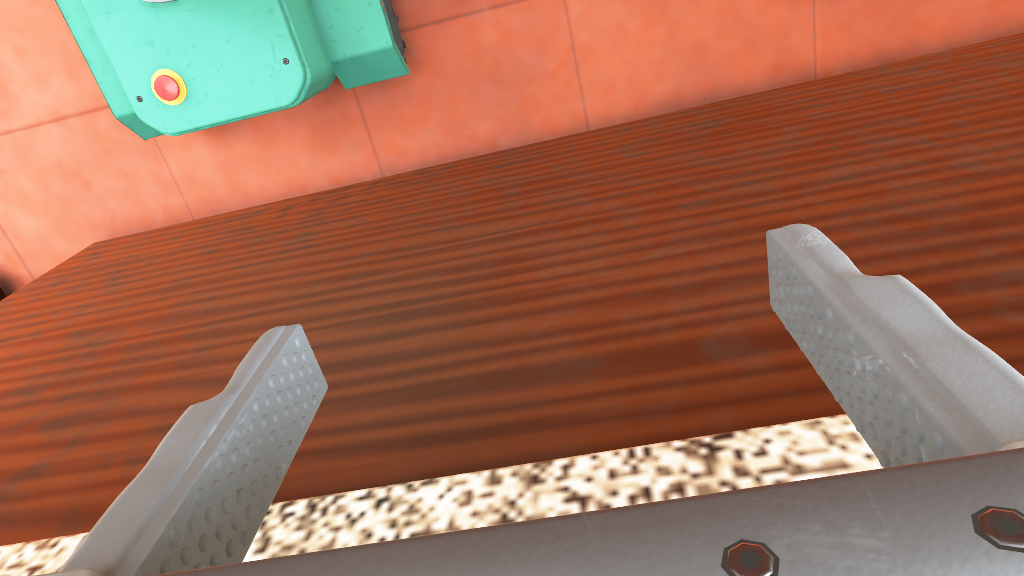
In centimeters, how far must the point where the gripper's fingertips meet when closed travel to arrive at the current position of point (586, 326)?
36.3

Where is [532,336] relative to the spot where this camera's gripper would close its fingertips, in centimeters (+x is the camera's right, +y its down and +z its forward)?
(1.2, 3.3, 36.4)

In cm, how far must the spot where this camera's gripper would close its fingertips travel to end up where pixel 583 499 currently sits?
14.6

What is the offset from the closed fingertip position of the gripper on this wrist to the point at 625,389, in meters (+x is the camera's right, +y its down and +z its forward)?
(0.072, 0.062, 0.274)

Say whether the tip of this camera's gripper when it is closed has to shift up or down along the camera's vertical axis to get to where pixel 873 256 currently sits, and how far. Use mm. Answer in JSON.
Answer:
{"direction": "up", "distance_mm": 31}

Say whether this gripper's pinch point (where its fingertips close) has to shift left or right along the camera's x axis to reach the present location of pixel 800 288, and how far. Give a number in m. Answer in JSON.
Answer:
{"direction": "right", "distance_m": 0.051}

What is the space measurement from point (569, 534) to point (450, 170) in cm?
102.2

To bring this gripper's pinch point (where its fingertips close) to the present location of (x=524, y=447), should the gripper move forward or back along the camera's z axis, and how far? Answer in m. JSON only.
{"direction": "forward", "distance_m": 0.246}

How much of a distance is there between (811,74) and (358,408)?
94.5 centimetres

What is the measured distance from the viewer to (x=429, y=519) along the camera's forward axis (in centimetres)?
28.0

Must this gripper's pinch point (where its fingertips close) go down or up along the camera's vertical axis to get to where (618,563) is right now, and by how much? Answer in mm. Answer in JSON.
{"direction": "down", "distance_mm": 19}

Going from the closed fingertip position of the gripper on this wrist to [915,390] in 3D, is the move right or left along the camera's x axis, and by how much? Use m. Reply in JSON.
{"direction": "right", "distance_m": 0.051}

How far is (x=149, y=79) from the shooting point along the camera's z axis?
85.5cm

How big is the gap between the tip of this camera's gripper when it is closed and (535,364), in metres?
0.33

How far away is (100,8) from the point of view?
0.82 m

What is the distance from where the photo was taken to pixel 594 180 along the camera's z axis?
0.83 m

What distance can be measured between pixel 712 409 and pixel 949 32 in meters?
0.98

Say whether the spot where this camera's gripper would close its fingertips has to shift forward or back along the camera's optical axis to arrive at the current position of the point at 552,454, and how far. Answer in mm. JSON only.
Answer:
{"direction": "forward", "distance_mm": 235}

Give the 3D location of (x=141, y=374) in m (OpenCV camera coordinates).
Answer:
(-0.368, 0.086, 0.628)

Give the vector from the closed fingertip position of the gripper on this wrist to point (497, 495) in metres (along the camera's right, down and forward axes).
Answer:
(-0.011, 0.087, 0.131)
